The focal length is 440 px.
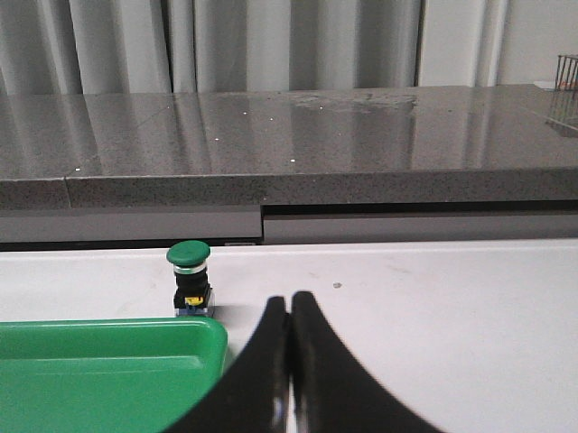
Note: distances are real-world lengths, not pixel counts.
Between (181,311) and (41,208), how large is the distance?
25.4 cm

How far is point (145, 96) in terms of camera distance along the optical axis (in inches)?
41.25

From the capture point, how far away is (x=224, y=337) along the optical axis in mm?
369

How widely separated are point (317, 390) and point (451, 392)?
31.7cm

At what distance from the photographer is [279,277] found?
0.494 metres

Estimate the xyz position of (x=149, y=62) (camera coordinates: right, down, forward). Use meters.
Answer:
(-0.329, -0.346, 1.078)

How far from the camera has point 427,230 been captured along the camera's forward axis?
1.838 ft

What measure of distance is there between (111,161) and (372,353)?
400 mm

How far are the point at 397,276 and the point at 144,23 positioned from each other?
873mm

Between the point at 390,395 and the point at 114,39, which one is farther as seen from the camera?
the point at 114,39

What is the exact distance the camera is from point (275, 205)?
0.551 m

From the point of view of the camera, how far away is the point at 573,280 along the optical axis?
47.6 centimetres

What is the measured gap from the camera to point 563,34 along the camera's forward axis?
1017 millimetres

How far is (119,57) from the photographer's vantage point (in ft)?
3.647

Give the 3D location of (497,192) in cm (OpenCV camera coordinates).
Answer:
(24.5, -1.6, 52.0)

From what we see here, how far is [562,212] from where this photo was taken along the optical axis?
54.9 cm

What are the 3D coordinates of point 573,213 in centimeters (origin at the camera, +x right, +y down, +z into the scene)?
(35.2, 0.9, 55.0)

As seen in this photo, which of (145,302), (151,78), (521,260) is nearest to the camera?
(145,302)

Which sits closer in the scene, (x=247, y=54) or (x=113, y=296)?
(x=113, y=296)

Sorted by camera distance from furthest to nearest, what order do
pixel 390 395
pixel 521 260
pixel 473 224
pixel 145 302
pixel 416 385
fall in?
pixel 473 224, pixel 521 260, pixel 145 302, pixel 416 385, pixel 390 395

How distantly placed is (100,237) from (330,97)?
1.949ft

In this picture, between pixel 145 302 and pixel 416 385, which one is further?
pixel 145 302

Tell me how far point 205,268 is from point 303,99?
25.54 inches
